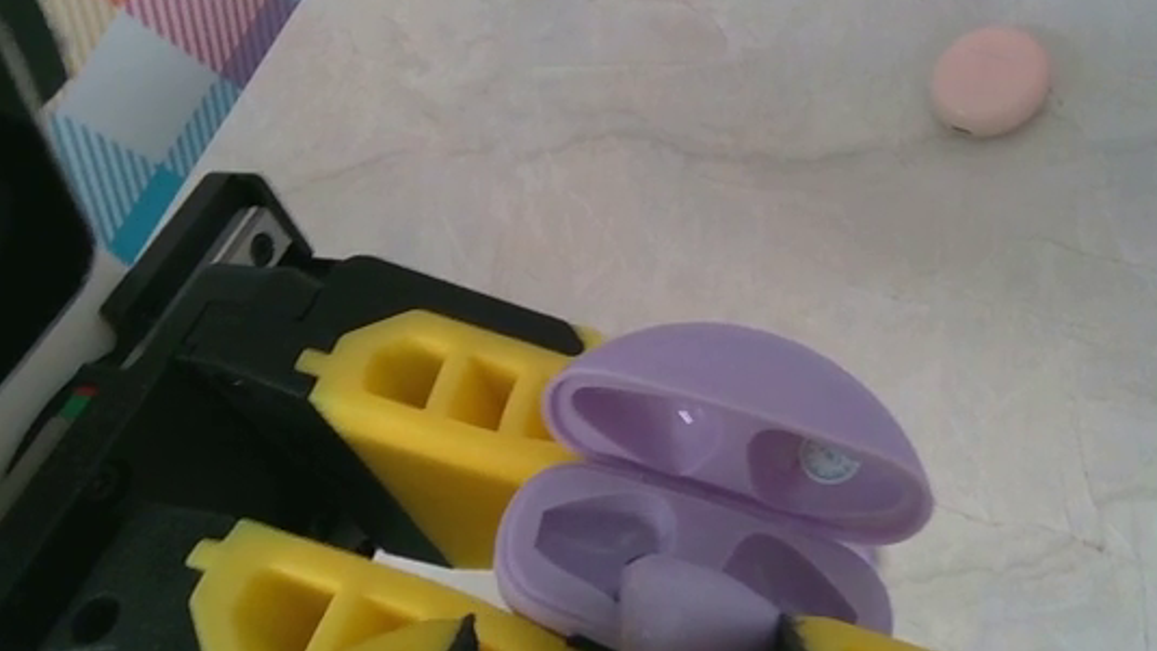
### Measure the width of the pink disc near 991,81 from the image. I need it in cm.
4.8 centimetres.

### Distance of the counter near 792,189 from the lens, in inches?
16.4 inches.

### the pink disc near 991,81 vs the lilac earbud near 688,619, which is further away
The pink disc.

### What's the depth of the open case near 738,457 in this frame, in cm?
10.3 centimetres.

